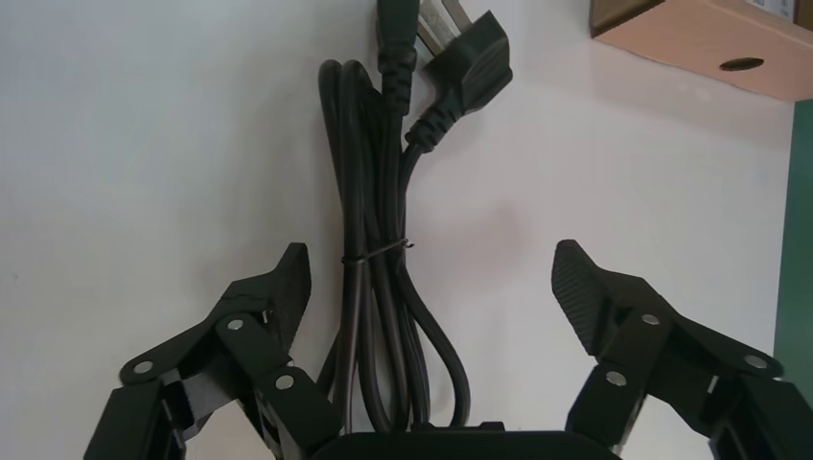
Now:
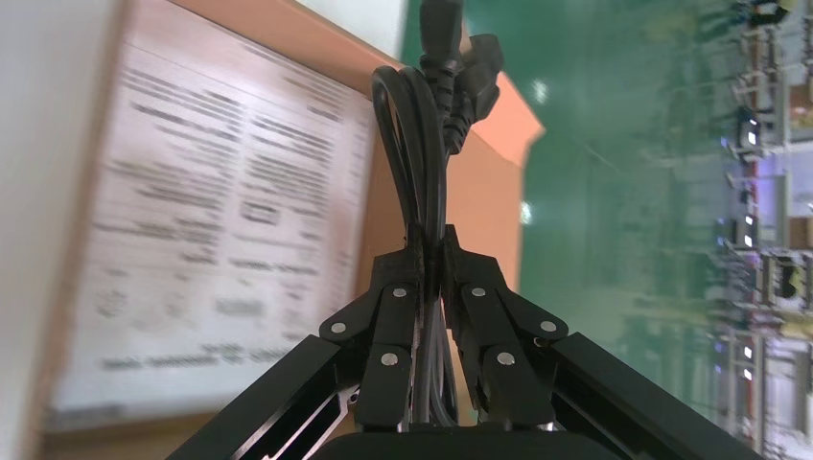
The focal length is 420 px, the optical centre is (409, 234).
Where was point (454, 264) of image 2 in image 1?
on the gripper
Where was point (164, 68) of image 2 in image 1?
out of view
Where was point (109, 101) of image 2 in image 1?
out of view
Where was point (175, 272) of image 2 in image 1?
out of view
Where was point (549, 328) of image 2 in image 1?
on the gripper
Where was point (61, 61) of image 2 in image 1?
out of view
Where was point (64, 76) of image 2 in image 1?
out of view
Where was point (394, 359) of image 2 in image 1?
on the gripper
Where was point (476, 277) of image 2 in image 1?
on the gripper
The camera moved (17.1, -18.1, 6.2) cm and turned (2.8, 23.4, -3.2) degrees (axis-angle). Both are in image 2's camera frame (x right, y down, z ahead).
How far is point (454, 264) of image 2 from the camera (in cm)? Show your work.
In image 1: it moves with the camera, so can't triangulate
Depth ≈ 12.5 cm
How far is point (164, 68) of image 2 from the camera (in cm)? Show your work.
In image 1: out of view, so can't triangulate
Depth ≈ 21.1 cm
